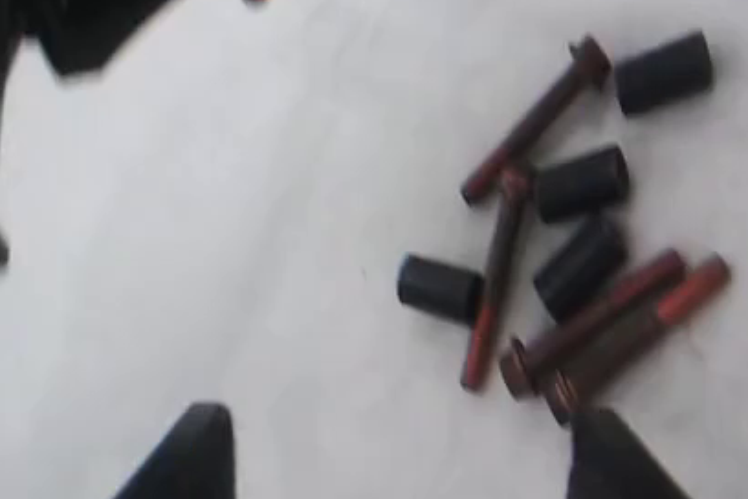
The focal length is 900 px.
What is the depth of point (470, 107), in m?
0.367
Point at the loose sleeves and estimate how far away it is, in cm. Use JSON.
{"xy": [582, 184], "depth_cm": 32.1}
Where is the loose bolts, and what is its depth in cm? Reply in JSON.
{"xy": [528, 127], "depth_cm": 34.2}
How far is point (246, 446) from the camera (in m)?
0.374
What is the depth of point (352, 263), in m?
0.372
